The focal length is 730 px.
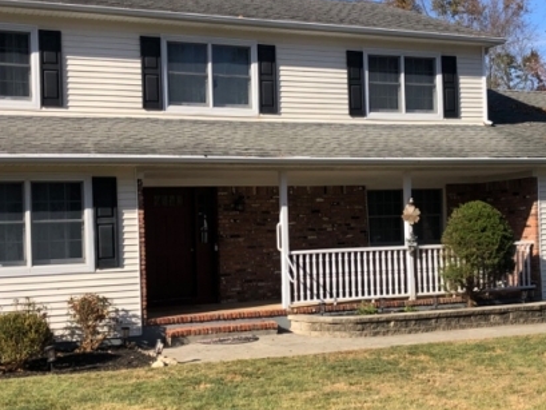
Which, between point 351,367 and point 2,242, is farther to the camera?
point 2,242

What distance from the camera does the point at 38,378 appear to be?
356 inches

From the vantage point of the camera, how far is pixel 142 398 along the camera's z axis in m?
7.65

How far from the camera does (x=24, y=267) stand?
11.2m

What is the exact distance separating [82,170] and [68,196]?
1.55ft

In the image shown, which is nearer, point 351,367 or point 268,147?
point 351,367

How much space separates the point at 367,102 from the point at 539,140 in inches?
143

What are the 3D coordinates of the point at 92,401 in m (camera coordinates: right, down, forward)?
(-1.86, 2.03, 7.59)

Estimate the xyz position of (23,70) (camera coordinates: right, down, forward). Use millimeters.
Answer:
(-4159, -2245, 12420)

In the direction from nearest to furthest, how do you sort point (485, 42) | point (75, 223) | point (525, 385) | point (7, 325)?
point (525, 385)
point (7, 325)
point (75, 223)
point (485, 42)

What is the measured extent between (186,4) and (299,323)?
21.3 feet

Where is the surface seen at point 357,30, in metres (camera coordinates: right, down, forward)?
(1.62, -3.36, 14.17)

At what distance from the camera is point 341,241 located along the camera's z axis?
15260 millimetres

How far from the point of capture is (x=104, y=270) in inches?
457

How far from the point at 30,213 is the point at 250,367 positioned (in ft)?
14.6

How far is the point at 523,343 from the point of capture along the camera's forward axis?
10.5 metres

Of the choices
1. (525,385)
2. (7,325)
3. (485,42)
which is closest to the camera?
(525,385)

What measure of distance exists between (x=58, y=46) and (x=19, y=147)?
2.43 m

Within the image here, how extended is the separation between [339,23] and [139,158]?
213 inches

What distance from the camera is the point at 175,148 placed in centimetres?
1184

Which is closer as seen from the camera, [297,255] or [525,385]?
[525,385]

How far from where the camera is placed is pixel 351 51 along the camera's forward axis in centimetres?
1442

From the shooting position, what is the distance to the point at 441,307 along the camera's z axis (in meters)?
13.4
